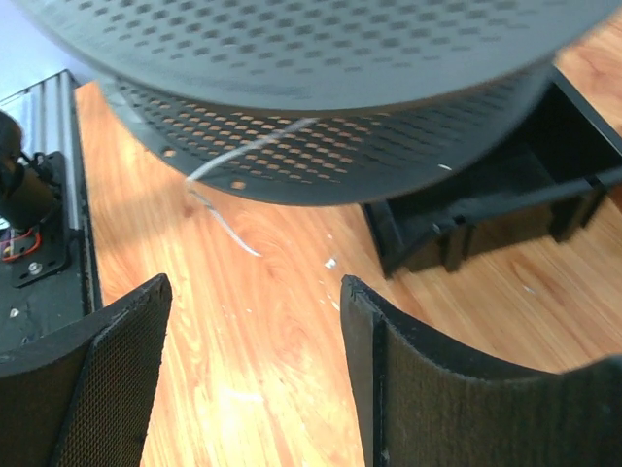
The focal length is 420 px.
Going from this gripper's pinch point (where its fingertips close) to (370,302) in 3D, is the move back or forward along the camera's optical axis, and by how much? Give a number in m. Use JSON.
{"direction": "back", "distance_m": 0.032}

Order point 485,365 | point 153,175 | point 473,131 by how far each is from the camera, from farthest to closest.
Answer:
point 153,175 > point 473,131 > point 485,365

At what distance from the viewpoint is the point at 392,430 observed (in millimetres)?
90

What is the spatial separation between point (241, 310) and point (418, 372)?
1.047ft

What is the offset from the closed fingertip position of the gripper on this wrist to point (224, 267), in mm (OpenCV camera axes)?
(-66, 14, 258)

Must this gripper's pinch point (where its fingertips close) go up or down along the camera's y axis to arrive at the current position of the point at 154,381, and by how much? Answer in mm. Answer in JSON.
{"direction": "down", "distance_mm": 27}

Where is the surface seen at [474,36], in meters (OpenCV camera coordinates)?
(0.033, -0.040, 0.087)

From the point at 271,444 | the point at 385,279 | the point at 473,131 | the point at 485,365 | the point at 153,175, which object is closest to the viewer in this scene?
the point at 485,365

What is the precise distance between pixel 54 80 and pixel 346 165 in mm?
711

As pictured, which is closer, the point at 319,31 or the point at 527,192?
the point at 319,31

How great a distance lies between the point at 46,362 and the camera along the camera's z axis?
69mm

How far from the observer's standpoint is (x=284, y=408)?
0.33 metres

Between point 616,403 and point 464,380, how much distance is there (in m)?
0.02

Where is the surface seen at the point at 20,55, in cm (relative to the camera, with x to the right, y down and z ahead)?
(-46.5, -28.5, 62.4)

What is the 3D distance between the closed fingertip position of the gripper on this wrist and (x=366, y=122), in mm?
71

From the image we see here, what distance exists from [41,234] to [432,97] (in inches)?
20.10

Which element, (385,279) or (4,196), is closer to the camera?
(385,279)

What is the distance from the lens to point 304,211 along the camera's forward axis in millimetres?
423

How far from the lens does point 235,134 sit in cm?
15.2

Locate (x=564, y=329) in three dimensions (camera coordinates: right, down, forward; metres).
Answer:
(0.185, 0.070, 0.324)

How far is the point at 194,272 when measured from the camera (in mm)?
410

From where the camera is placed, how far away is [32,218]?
457mm

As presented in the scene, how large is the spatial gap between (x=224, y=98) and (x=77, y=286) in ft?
1.38

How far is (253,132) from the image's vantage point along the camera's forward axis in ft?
0.50

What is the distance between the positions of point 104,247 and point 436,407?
0.46 m

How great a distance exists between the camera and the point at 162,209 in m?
0.46
